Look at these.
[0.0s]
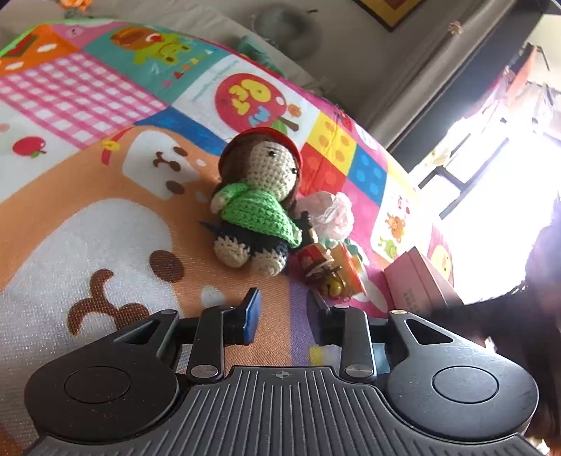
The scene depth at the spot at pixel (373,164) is 20 inches.
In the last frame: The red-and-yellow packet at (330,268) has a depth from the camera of 9 inches.
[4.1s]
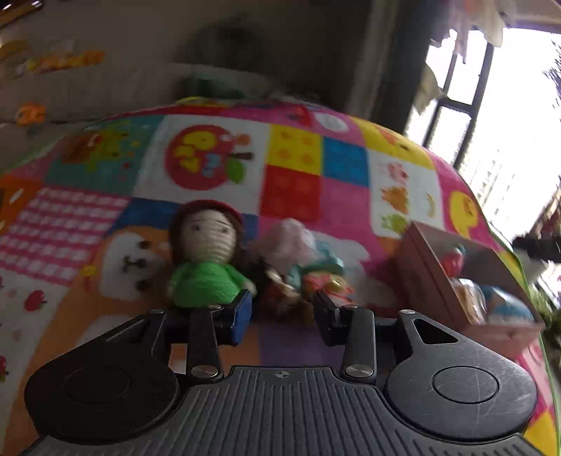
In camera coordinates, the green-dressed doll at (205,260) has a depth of 9 inches.
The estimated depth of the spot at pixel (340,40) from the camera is 34 inches.
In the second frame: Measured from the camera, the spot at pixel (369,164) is 19 inches away.
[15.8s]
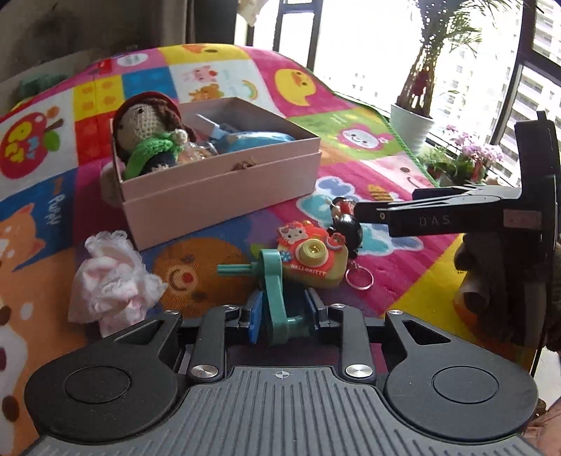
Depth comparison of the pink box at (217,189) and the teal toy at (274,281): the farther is the pink box.
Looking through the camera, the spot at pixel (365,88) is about 87 inches away.
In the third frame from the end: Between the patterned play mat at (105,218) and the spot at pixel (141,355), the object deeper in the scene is the patterned play mat at (105,218).
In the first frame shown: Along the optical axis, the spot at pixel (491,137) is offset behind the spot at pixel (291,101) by 66 inches.
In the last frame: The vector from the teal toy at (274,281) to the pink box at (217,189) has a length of 4 inches.
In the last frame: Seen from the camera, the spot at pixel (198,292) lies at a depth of 7 inches.
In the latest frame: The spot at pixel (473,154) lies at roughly 45 inches from the camera.
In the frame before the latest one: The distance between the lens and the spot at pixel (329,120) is 21 inches.
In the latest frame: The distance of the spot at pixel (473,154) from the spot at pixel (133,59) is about 63 inches.
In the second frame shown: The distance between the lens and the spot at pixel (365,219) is 17 inches.
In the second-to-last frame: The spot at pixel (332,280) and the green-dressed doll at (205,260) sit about 5 inches from each other.
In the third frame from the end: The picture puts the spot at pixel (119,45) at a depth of 11 inches.
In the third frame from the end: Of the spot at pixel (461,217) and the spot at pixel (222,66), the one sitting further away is the spot at pixel (461,217).
